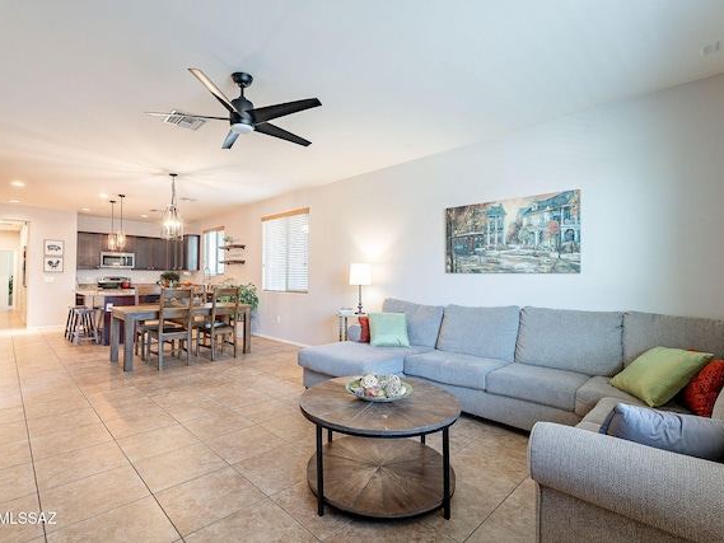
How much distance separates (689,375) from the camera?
2.17 m

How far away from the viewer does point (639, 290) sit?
9.92 ft

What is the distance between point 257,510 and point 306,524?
282mm

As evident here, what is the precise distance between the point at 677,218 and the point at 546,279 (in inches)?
40.6

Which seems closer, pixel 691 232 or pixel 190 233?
pixel 691 232

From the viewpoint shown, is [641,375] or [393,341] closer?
[641,375]

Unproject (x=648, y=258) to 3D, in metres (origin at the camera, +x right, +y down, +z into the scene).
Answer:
(2.25, -0.10, 2.98)

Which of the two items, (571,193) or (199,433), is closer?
(199,433)

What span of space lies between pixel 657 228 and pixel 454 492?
2.53 meters

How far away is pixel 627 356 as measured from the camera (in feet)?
9.18

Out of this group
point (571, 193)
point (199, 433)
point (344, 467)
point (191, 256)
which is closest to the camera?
point (344, 467)

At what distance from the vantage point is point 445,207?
4.22 m

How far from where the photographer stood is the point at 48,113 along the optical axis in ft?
10.4

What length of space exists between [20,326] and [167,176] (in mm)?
6069

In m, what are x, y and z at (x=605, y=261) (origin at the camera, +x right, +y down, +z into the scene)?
(2.03, -0.09, 3.16)

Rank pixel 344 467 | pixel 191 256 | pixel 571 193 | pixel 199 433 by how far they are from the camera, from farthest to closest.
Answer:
pixel 191 256 > pixel 571 193 > pixel 199 433 > pixel 344 467

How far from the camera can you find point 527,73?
2.64 metres

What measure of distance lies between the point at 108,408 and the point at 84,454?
3.05ft

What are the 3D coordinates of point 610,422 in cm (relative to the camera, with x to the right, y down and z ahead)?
(90, 55, 137)

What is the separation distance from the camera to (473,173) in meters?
4.00

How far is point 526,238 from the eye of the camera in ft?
11.8

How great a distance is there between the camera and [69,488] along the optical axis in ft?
6.67

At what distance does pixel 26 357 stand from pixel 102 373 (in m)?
1.74
